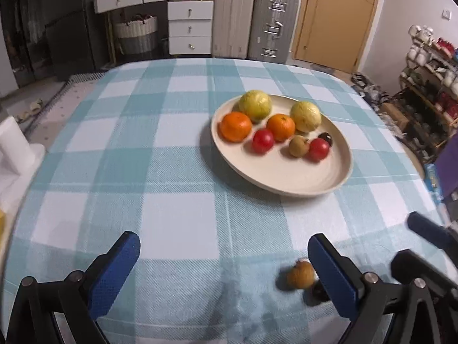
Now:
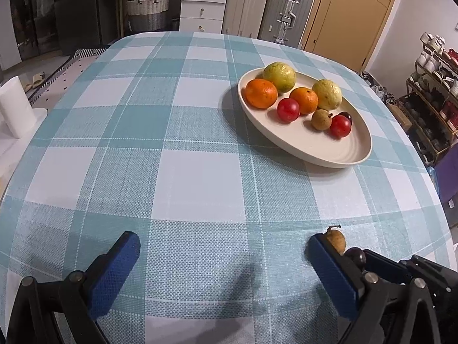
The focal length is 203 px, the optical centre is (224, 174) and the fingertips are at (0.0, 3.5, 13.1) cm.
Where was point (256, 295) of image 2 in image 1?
[229, 321]
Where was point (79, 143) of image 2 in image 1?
[73, 188]
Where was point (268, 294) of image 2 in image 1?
[240, 320]
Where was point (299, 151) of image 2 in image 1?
[270, 187]
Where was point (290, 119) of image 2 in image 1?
[265, 150]
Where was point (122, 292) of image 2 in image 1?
[117, 318]
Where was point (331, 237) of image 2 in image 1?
[299, 269]
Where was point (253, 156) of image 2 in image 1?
[227, 194]
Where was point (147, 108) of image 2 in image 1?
[131, 151]
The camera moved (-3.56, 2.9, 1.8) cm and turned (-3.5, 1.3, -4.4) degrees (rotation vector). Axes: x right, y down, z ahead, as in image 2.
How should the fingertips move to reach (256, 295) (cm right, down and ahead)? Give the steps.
In image 1: (229, 321)
Lens distortion: too large to triangulate
Depth ≈ 14.4 cm
Right of the camera ≈ 2.7 cm
Down from the camera ≈ 10.0 cm
From the fingertips = (right, down, depth) − fingertips = (2.7, 10.0, 14.4) − (0.0, 3.5, 13.1) = (2.7, 6.5, 1.3) cm
Between the fingers? no
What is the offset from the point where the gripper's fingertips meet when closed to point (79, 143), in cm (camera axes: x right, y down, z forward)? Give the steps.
In image 1: (73, 188)
Lens distortion: too large to triangulate
Depth ≈ 20.5 cm
Right of the camera ≈ -18.2 cm
Down from the camera ≈ -4.0 cm
From the fingertips = (right, down, depth) − fingertips = (-18.2, -4.0, 20.5) − (0.0, 3.5, 13.1) = (-18.2, -7.5, 7.4) cm
Between the fingers? no
